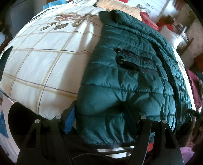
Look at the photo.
Operator: Of the green jacket @ <126, 78> and the surface at <112, 137>, which lies nearer to the camera?
A) the green jacket @ <126, 78> B) the surface at <112, 137>
Robot: B
Operator: Give the 3D distance separating the green jacket @ <126, 78> and the surface at <129, 44>.
A) 8 in B) 5 in C) 13 in D) 21 in
Robot: B
Operator: Tell me if the checked bedspread @ <38, 65> is beyond 9 in from the camera.
A) No B) Yes
Robot: A
Operator: Give the depth of the surface at <78, 55> relative to the camera.
A) 6 in B) 11 in C) 18 in
Robot: A
